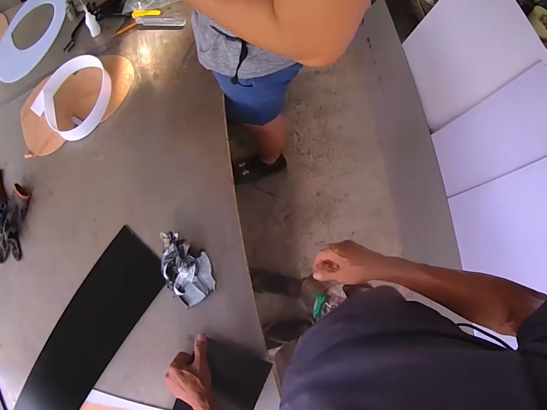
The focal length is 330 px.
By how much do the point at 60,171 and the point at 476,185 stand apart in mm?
1304

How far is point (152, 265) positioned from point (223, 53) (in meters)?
0.430

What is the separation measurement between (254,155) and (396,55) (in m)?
0.812

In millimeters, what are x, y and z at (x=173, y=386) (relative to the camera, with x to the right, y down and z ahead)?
(-197, 328, 524)

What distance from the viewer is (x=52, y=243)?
2.029 ft

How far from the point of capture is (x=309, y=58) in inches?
14.64

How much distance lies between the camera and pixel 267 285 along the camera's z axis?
1291 mm

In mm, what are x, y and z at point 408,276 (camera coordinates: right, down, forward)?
(194, 107, 449)

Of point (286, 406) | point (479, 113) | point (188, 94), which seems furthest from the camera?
point (479, 113)

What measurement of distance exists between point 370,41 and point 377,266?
1455 mm

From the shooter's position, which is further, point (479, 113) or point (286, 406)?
point (479, 113)

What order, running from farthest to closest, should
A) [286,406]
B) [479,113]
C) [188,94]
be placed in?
[479,113] → [188,94] → [286,406]

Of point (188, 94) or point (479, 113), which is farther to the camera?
point (479, 113)

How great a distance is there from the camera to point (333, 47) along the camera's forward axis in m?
0.354

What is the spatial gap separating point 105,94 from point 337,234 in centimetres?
110.6

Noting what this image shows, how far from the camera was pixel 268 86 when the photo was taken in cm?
67.2

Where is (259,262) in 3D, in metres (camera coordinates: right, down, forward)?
(-0.062, 0.243, 1.399)

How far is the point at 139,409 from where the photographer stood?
0.562m

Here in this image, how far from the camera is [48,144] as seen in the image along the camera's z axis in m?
0.679

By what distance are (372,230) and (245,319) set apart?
0.979 meters

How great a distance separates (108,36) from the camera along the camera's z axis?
2.490ft

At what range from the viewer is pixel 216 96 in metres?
0.729
